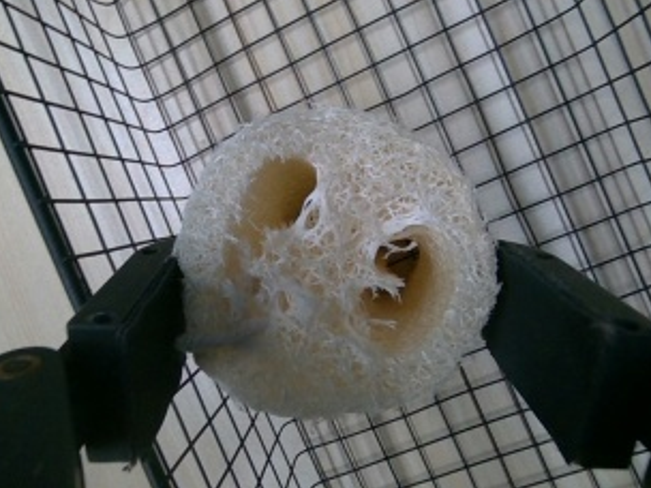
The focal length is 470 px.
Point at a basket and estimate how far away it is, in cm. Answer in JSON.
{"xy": [568, 78], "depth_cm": 14.9}
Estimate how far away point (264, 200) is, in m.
0.076
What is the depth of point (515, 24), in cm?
15.1
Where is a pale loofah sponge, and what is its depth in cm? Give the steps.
Location: (335, 249)
Edges: (181, 265), (493, 258)
Apparent size = √((493 − 181)² + (265 − 258)²) = 312 px
Real size ≈ 5.2 cm
Distance from the camera = focal length × real size ÷ apparent size = 470 × 5.2 ÷ 312 = 7.8 cm
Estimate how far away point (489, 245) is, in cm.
7.6
